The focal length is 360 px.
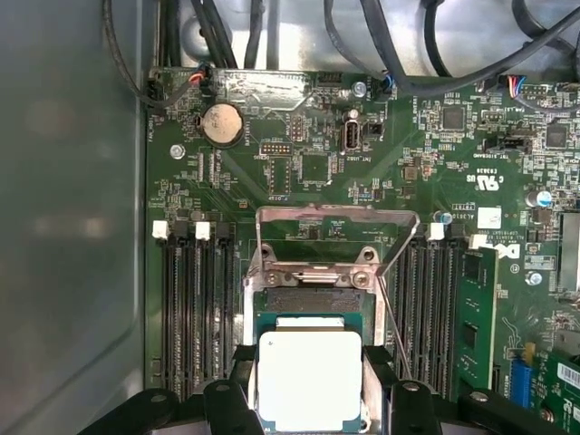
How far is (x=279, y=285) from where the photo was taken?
189 millimetres

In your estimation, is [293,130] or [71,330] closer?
[71,330]

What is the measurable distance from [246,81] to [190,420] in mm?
158

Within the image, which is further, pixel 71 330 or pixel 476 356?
pixel 476 356

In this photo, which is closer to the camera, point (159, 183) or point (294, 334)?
point (294, 334)

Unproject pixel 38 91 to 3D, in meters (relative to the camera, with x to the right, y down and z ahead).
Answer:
(-0.076, -0.039, 0.106)

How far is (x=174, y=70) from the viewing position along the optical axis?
0.19 metres

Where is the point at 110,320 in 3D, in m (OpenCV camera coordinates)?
(-0.080, 0.044, 0.158)

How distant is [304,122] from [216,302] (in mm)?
107

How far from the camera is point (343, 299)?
0.19 metres

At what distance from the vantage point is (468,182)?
19.5 cm

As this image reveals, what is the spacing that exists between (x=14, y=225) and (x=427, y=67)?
20.7 cm

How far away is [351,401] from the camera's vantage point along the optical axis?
0.14 metres

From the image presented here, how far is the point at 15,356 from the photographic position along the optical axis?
10.0 cm

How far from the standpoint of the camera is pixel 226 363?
0.19 metres

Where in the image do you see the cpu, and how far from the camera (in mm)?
(309, 381), 144 mm

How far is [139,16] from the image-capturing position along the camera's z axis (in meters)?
0.18

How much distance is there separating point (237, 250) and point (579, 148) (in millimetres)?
197
